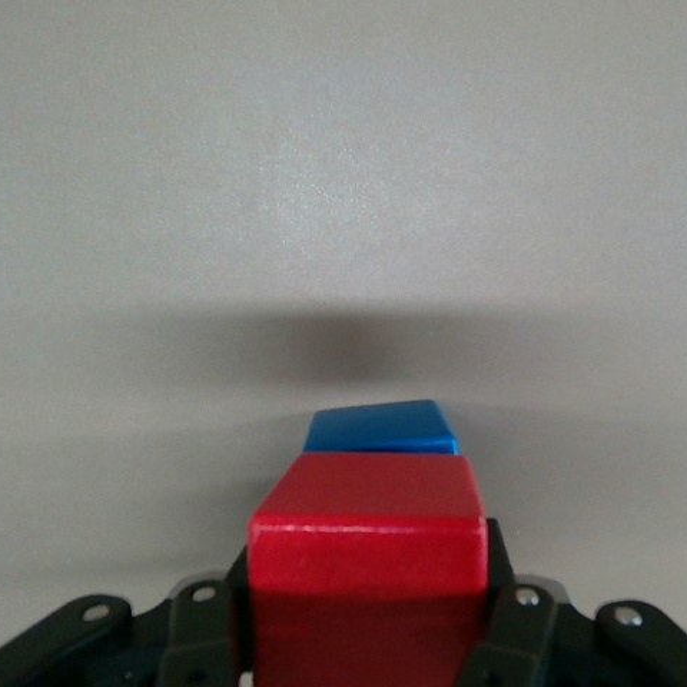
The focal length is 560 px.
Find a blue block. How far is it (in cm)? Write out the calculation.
Position in the image: (382, 428)
Opposite edges: (311, 424), (450, 427)
Span in pixels = sqrt((450 - 311)^2 + (427 - 424)^2) = 139 px
Real span: about 4.9 cm
Distance from the camera = focal length * real span / span in pixels = 560 * 4.9 / 139 = 19.7 cm
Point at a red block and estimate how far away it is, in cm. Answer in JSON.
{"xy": [368, 551], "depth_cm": 12.0}
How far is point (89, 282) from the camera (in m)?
0.202
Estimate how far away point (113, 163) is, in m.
0.197
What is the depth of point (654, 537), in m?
0.238
